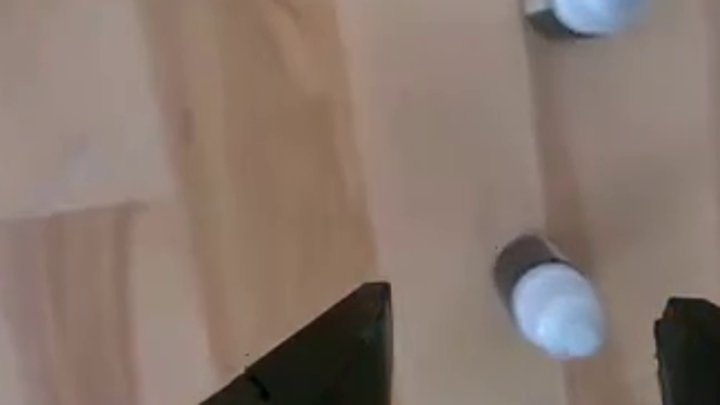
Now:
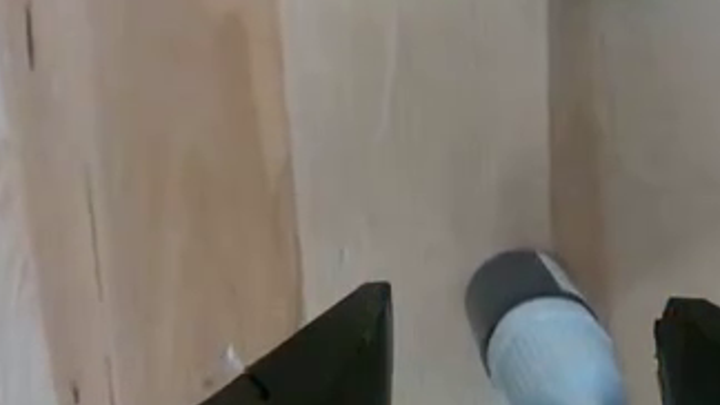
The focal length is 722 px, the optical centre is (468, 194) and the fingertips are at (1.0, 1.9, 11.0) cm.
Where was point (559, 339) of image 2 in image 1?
[557, 290]
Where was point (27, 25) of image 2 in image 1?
[185, 121]
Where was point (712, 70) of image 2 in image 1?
[646, 98]
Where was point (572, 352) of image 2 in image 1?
[567, 297]
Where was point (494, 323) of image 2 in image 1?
[512, 286]
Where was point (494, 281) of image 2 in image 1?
[510, 259]
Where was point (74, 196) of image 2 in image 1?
[220, 229]
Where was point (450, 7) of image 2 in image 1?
[463, 76]
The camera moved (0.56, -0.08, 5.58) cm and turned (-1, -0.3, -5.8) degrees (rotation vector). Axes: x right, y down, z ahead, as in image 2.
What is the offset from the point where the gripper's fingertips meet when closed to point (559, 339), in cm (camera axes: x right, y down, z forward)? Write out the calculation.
Same point in image 1: (557, 290)
Lens distortion: small
Corrected for the turn = (557, 290) rotated by (1, 0.3, 5.8) degrees = (551, 286)
Parallax in y = 286 - 339 = -53 px
Pixels from centre = 286 - 194 = 92 px
Depth = (focal length * move down - pixels from centre * move ahead) / parallax = (722 * (-0.08) - 92 * 5.58) / (-53) = (-57.76 - 513.36) / (-53) = -571.12 / (-53) = 10.8 cm
Right of the camera = (x - centre x) * depth / focal length = (559 - 468) * 10.8 / 722 = 1.4 cm
Down from the camera = (y - centre y) * depth / focal length = (339 - 194) * 10.8 / 722 = 2.2 cm
From the fingertips = (right, down, depth) - fingertips = (1.4, 2.2, 10.8) - (1.0, 1.9, 11.0) = (0.4, 0.3, -0.2) cm
Would closing now pinch that exact spot? yes
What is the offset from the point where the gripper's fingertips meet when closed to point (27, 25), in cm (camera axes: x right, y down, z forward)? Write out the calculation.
Same point in image 1: (185, 121)
Lens distortion: small
Corrected for the turn = (185, 121) rotated by (1, 0.3, 5.8) degrees = (198, 80)
Parallax in x = 198 - 27 = 171 px
Pixels from centre = 198 - 468 = -270 px
Depth = (focal length * move right - pixels from centre * move ahead) / parallax = (722 * 0.56 - (-270) * 5.58) / 171 = (404.32 - (-1506.6)) / 171 = 1910.92 / 171 = 11.2 cm
Right of the camera = (x - centre x) * depth / focal length = (27 - 468) * 11.2 / 722 = -6.8 cm
Down from the camera = (y - centre y) * depth / focal length = (25 - 194) * 11.2 / 722 = -2.6 cm
From the fingertips = (right, down, depth) - fingertips = (-6.8, -2.6, 11.2) - (1.0, 1.9, 11.0) = (-7.8, -4.5, 0.2) cm
Would closing now pinch that exact spot? no
